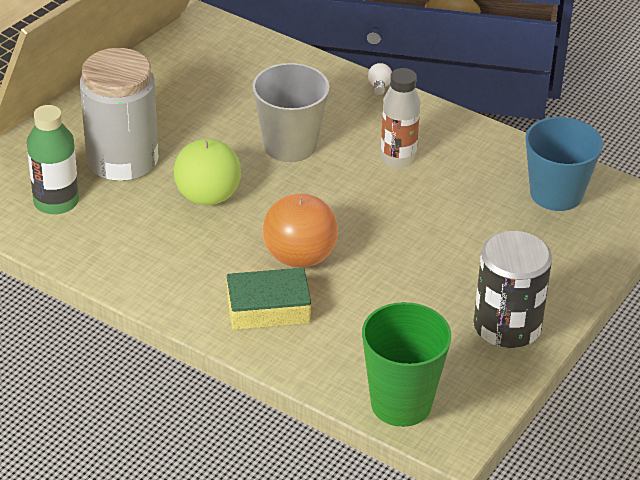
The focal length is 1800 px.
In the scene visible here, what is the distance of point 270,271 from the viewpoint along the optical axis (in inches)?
77.20

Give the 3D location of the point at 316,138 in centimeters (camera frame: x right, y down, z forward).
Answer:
(-0.4, -12.1, 214.7)

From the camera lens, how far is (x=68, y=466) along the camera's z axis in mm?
2612

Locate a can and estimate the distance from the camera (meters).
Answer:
(512, 289), 1.865 meters

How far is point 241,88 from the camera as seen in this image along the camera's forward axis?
2.257 meters

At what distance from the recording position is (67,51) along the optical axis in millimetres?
2133

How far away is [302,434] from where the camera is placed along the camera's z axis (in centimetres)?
266.8

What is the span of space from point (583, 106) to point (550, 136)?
46.71 inches

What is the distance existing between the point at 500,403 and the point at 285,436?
83.9 cm

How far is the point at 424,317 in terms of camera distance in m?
1.830

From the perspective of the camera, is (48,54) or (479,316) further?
(48,54)

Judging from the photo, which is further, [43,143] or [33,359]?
[33,359]

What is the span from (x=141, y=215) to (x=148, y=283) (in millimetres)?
114

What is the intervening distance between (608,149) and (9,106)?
1371 millimetres

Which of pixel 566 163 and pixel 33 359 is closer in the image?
pixel 566 163

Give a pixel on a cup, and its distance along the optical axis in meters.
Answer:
(405, 344), 1.856 meters

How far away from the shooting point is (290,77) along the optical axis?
215.5 centimetres

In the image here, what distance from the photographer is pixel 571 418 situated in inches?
106.44

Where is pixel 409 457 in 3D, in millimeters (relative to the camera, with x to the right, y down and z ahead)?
(90, 219, 1814)
